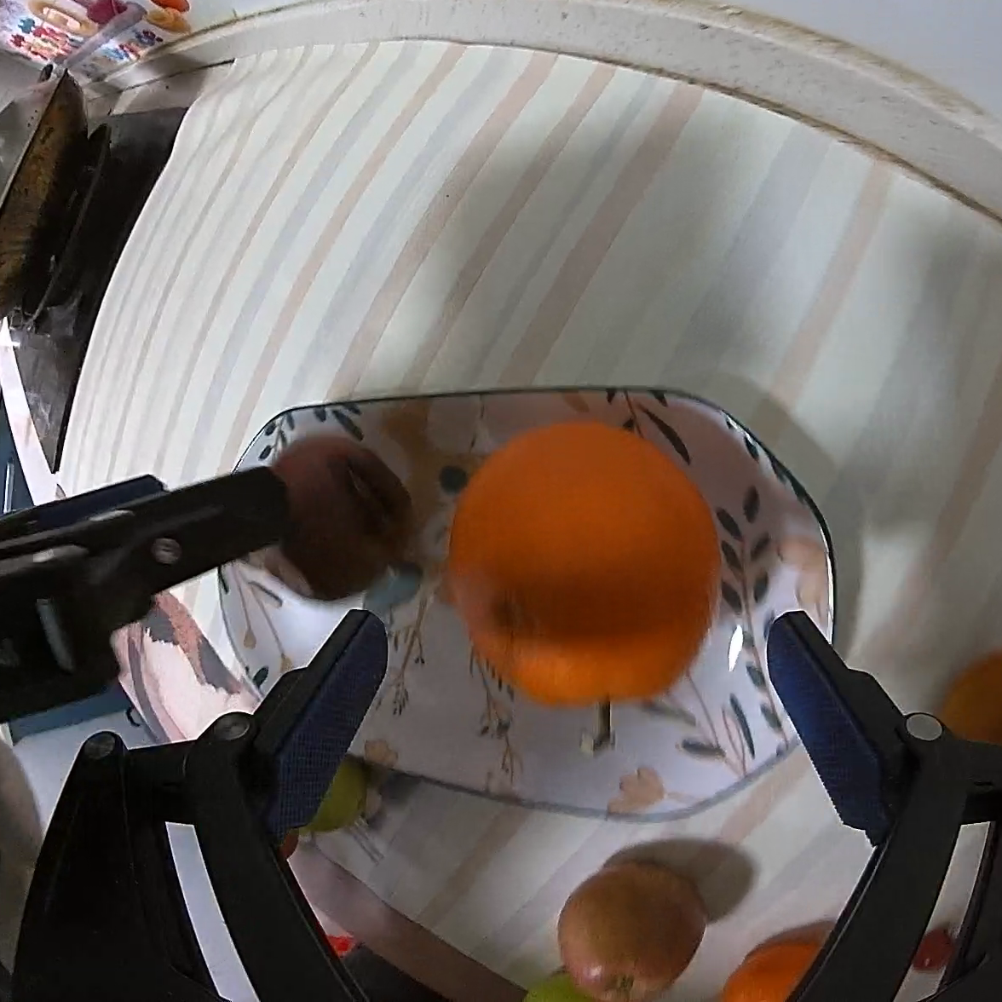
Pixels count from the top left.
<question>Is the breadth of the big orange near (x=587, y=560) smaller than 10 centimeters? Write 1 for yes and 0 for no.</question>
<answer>1</answer>
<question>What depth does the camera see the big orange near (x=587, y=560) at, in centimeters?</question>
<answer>11.4 centimeters</answer>
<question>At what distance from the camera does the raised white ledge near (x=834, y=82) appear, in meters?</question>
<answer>0.145 meters</answer>
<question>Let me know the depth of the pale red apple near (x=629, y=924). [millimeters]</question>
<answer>143 millimeters</answer>
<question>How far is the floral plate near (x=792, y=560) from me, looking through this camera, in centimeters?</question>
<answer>15.8 centimeters</answer>
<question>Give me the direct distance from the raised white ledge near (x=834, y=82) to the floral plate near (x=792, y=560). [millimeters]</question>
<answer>185 millimeters</answer>
